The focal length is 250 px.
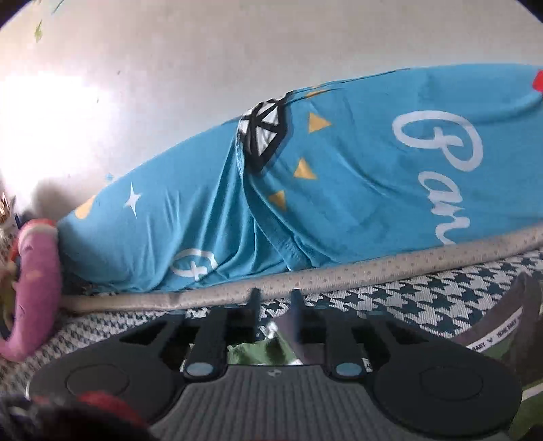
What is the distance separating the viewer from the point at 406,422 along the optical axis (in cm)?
3.5

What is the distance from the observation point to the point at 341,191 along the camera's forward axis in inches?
8.32

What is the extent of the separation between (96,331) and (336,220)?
1.168ft

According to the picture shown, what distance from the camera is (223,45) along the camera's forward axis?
0.862 feet

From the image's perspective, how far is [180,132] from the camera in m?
0.340

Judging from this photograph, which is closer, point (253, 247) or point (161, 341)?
point (161, 341)

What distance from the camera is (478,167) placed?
0.524 feet

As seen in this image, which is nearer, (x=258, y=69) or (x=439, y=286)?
(x=439, y=286)

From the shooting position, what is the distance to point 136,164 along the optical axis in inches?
15.30

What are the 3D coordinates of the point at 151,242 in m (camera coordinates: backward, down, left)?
(-0.310, 0.010, 0.161)

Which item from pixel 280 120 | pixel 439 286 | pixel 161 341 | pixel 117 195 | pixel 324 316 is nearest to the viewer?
pixel 161 341

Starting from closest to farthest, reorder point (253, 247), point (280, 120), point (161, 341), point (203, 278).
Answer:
point (161, 341) → point (280, 120) → point (253, 247) → point (203, 278)

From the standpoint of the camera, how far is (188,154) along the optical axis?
0.269m

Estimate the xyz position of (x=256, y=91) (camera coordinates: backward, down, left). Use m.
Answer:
(-0.286, -0.183, 0.021)

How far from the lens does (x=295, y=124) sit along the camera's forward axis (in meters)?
0.215

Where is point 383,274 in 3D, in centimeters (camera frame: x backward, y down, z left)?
(-19.6, 3.3, -9.3)

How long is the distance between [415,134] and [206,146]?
20.9cm

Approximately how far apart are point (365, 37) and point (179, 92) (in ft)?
0.866

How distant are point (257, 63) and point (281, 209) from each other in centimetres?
19.9

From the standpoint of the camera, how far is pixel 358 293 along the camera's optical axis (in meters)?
0.198

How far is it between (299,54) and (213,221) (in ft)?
0.745

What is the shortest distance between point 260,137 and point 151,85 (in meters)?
0.244

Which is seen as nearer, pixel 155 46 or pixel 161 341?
pixel 161 341
